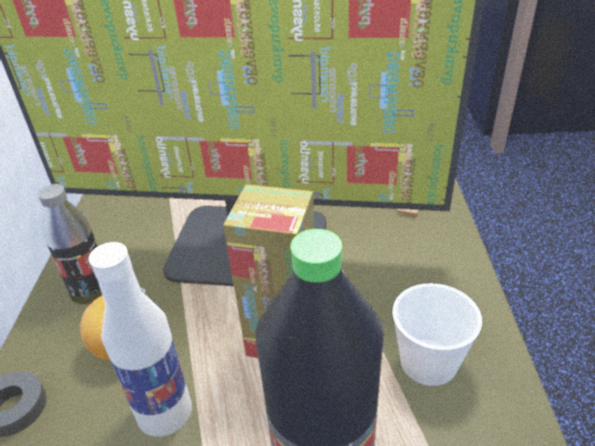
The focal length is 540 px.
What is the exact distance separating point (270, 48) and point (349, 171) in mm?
182

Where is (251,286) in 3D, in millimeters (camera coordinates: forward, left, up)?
(560, 48, -66)

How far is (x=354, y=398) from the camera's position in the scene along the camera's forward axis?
353 millimetres

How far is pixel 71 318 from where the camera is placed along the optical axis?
703 mm

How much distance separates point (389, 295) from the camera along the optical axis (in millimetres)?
707

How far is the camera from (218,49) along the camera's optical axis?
1.990ft

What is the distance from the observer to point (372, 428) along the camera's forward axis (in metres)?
0.404

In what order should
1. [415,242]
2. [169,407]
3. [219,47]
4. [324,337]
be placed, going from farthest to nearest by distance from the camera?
[415,242] → [219,47] → [169,407] → [324,337]

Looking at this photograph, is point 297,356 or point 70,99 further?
point 70,99

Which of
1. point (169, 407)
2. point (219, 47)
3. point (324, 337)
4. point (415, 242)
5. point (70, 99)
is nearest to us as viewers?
point (324, 337)

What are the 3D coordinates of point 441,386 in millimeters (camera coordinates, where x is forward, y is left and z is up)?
(597, -160, -182)

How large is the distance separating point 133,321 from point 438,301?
0.336 m

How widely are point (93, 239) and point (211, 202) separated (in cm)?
24.0

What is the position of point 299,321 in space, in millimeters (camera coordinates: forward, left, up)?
(330, -1, -60)

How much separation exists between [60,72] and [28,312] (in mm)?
317

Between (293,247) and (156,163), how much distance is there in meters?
0.451

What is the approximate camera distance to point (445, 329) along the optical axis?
62.5 centimetres

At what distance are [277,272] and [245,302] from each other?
6.5 cm

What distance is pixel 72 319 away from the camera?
2.301ft

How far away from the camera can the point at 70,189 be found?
770mm

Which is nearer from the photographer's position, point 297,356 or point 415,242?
point 297,356

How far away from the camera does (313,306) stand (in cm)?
32.5
